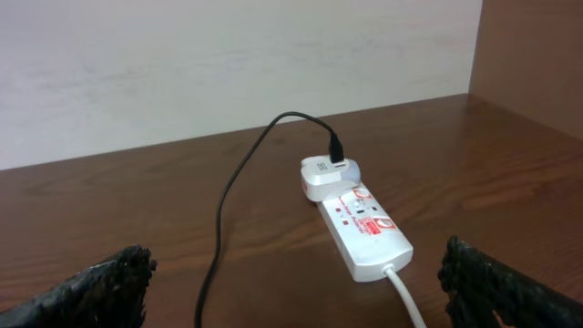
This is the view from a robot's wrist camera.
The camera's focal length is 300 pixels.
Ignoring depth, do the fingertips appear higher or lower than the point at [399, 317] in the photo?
Higher

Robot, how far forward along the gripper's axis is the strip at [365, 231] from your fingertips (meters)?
0.173 meters

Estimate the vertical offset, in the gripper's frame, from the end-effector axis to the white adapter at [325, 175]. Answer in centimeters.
Down: 8.5 centimeters

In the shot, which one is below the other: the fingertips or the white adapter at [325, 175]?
The fingertips

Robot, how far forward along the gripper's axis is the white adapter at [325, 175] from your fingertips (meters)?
0.236 meters

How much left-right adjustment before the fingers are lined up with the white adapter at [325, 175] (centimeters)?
Right: 4.1 centimeters

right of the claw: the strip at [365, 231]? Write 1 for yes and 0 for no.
1

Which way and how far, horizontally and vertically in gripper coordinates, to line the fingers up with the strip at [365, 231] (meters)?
Right: 0.077 meters, down: 0.117 meters

